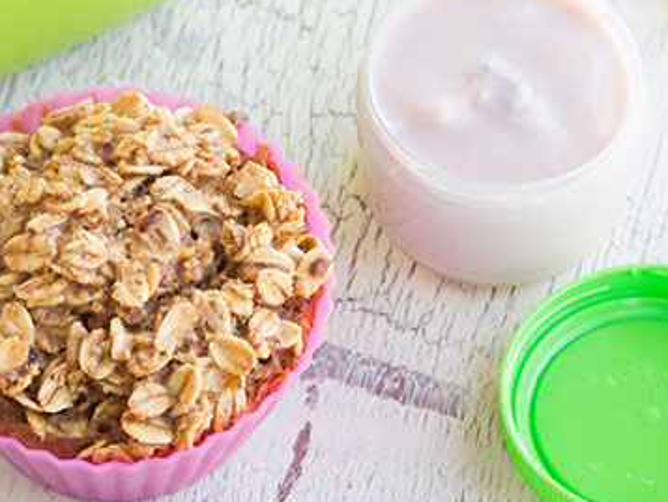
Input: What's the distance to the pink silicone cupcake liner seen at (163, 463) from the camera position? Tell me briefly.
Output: I'd say 501 mm.
